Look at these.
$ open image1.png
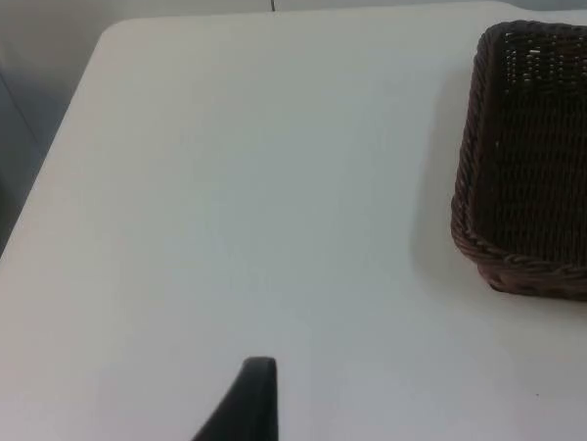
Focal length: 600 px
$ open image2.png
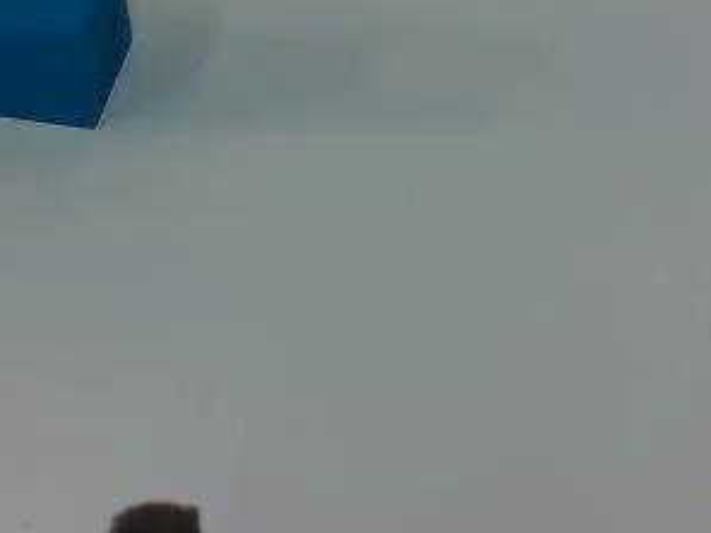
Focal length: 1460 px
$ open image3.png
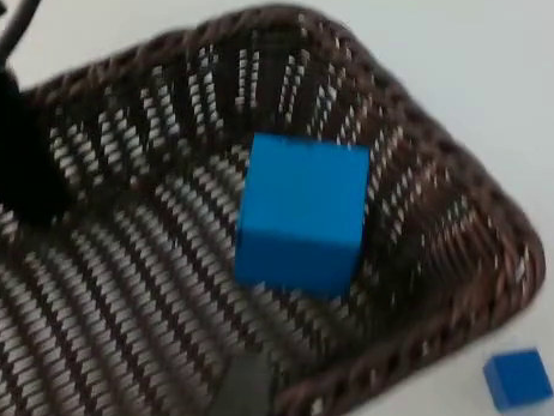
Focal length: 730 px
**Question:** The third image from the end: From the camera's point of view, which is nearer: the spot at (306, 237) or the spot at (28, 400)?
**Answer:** The spot at (28, 400)

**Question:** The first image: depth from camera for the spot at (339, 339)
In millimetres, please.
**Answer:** ~447 millimeters

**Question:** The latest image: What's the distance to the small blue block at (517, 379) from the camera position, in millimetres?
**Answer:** ~444 millimeters

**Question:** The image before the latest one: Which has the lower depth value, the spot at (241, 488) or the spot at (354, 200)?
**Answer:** The spot at (241, 488)

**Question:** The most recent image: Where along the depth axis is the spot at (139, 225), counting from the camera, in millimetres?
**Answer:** ~453 millimeters

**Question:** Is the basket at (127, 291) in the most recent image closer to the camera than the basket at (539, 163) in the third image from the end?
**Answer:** Yes

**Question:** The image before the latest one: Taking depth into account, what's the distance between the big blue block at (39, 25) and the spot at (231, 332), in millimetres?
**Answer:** ~125 millimeters

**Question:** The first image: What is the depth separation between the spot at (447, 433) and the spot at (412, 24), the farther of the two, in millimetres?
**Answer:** ~318 millimeters

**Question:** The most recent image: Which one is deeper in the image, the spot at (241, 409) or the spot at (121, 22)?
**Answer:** The spot at (121, 22)

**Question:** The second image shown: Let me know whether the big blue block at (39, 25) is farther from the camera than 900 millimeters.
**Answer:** No

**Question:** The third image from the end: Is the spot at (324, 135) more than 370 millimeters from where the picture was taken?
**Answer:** Yes

